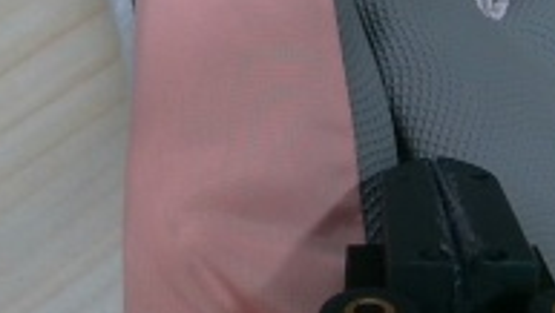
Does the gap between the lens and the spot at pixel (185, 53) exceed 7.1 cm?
Yes.
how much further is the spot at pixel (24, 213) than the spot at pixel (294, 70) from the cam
2.5 cm.
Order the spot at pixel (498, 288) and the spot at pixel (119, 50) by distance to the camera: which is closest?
The spot at pixel (498, 288).
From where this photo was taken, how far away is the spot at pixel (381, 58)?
12.2 cm.
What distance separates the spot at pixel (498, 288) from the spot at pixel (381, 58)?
6.0 cm.
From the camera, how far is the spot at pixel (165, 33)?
13.0 cm.
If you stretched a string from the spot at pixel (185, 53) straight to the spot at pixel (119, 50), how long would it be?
4.1 cm.
